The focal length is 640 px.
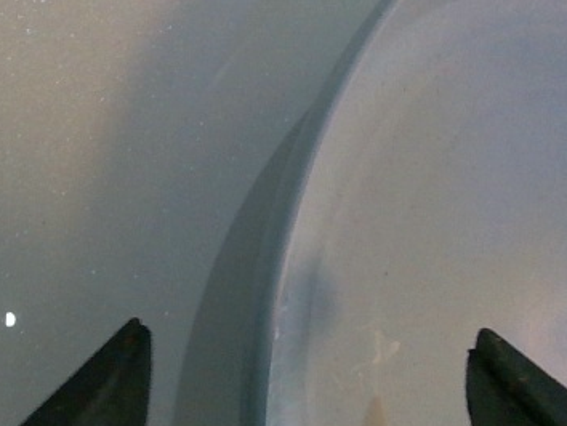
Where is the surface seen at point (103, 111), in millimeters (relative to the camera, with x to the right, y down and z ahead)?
(-31, -17, 108)

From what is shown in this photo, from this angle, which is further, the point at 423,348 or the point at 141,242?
the point at 423,348

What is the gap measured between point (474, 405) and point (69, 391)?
0.060 metres

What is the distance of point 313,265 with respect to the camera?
121 mm

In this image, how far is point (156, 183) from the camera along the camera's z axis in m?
0.113

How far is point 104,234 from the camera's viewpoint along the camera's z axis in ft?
0.355

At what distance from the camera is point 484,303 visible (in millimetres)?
142

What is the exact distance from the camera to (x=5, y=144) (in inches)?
3.91

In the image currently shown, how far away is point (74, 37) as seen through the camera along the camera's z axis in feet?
0.346

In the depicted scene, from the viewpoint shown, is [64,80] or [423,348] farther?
[423,348]

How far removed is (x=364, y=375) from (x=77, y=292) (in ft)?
0.188

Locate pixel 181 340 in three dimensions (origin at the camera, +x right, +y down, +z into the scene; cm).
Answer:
(-1.8, 2.3, 11.4)

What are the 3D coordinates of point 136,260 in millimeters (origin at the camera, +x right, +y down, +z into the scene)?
(-26, 8, 111)

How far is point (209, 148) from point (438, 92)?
5.2 cm

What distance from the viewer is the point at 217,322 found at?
0.117 meters

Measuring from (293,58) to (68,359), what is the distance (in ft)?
0.229

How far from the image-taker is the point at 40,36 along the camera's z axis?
0.102 meters

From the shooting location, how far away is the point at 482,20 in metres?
0.142

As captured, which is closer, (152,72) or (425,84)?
(152,72)

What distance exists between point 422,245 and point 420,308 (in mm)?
13

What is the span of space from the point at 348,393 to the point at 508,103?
0.244 feet
